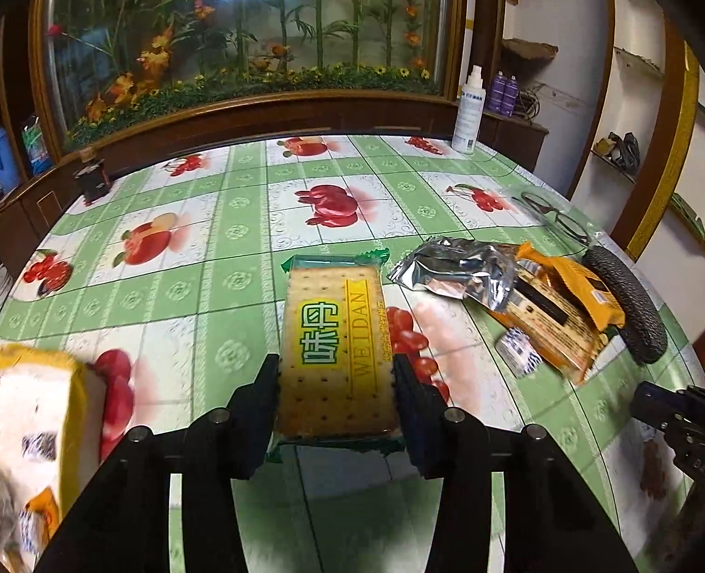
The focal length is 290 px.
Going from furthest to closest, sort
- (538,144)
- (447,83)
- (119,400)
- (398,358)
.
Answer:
1. (538,144)
2. (447,83)
3. (119,400)
4. (398,358)

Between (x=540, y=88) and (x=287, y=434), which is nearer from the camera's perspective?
(x=287, y=434)

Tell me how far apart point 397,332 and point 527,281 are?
121 millimetres

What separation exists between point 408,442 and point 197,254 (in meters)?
0.233

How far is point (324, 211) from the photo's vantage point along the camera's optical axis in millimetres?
289

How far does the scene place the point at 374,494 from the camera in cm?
12.0

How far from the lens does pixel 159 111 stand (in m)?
0.762

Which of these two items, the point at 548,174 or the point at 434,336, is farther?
the point at 548,174

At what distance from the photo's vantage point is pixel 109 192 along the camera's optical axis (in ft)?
1.076

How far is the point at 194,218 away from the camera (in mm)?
273

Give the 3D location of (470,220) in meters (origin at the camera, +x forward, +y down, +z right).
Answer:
(0.300, -0.075, 0.135)

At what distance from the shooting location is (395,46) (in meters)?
0.913

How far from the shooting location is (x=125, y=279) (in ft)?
0.676

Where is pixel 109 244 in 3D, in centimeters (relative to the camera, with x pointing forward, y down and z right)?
(23.9, -5.0, -27.9)

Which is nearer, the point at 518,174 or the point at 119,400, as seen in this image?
the point at 119,400

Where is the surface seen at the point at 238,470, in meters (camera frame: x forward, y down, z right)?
(0.060, 0.049, -0.030)

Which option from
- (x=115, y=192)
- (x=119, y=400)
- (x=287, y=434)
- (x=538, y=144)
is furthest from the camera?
(x=538, y=144)

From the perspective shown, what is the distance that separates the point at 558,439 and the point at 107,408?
0.307m

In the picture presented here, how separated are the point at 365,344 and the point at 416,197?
10.09 inches

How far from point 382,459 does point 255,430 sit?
9.0 cm

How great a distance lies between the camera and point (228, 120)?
868 millimetres

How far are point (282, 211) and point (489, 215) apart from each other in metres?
0.241

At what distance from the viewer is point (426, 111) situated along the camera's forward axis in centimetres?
108.0
